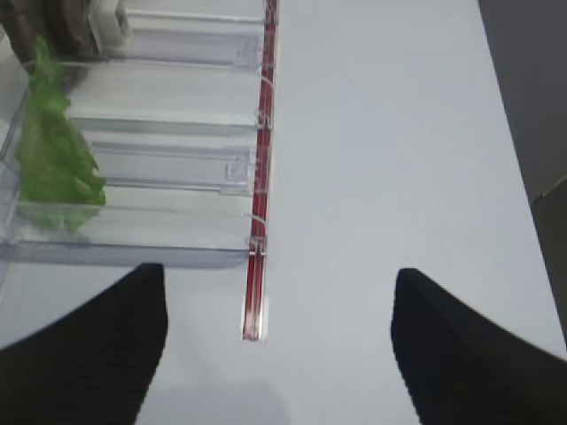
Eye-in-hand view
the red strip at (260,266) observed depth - 29.3 cm
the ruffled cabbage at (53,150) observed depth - 24.2 cm
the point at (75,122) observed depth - 33.7 cm
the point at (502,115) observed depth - 36.9 cm
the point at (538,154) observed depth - 88.9 cm
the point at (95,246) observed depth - 29.2 cm
